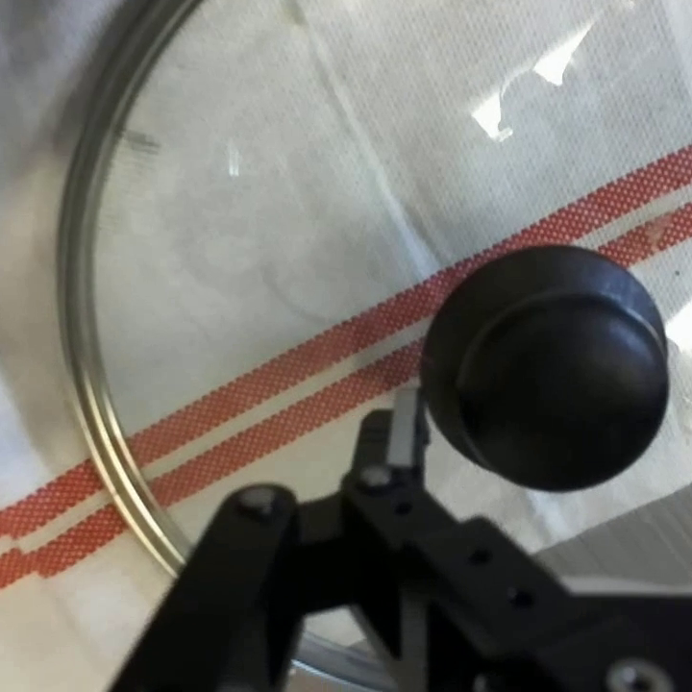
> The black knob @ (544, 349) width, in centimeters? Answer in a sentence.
To fit around the black knob @ (544, 349), the fingers should spread 5.7 cm.
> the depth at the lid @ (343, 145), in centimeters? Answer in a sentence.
Looking through the camera, the lid @ (343, 145) is about 18.7 cm away.
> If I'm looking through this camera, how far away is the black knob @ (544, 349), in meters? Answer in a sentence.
From where the picture was taken, the black knob @ (544, 349) is about 0.152 m away.
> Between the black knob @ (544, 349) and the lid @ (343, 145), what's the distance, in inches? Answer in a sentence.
A string stretched from the black knob @ (544, 349) to the lid @ (343, 145) would measure 3.2 in.
